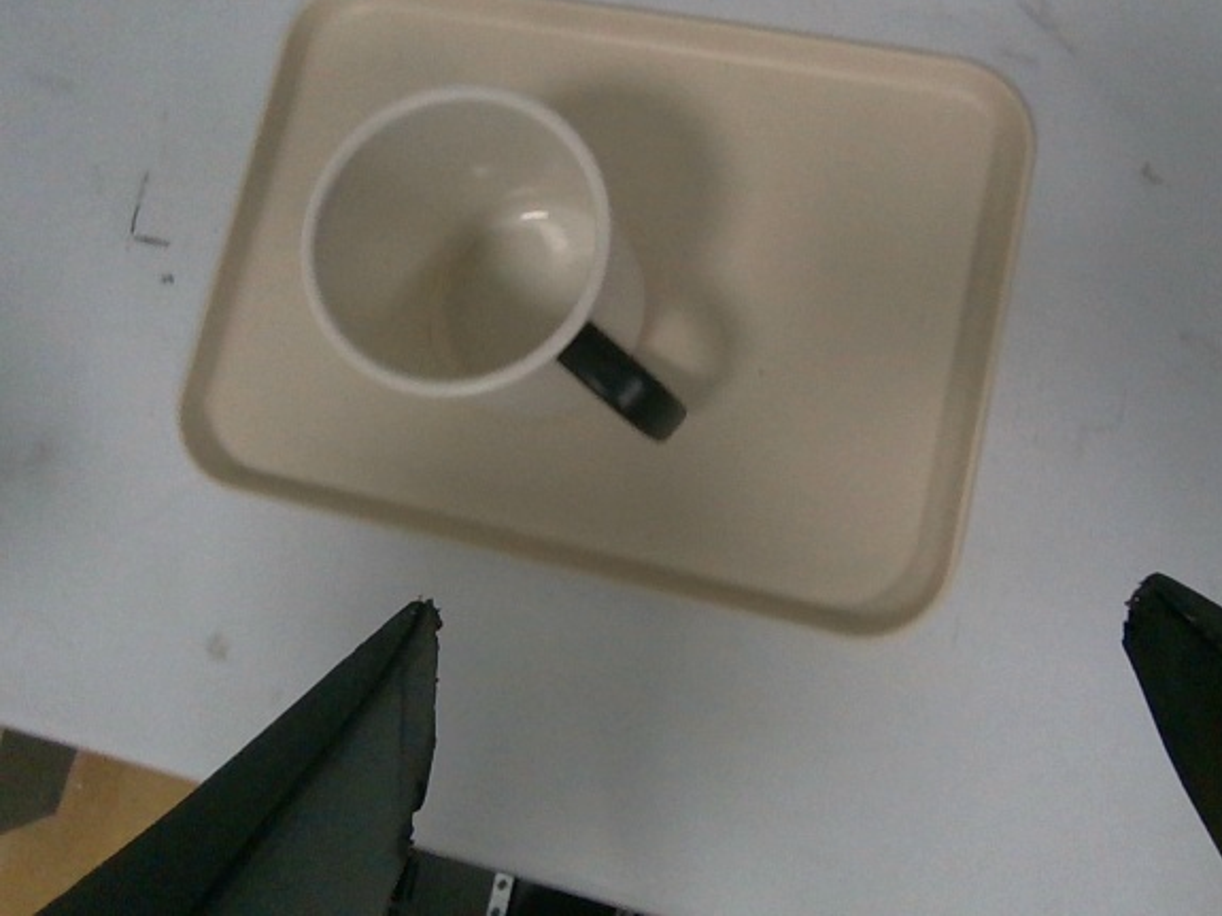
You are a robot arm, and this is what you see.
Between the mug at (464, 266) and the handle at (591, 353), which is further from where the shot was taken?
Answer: The mug is further away.
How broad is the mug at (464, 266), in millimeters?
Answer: Maybe 113 millimeters.
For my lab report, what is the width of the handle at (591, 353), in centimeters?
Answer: Looks like 1.5 centimeters.
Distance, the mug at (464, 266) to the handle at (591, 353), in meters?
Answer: Around 0.112 meters, point to point.
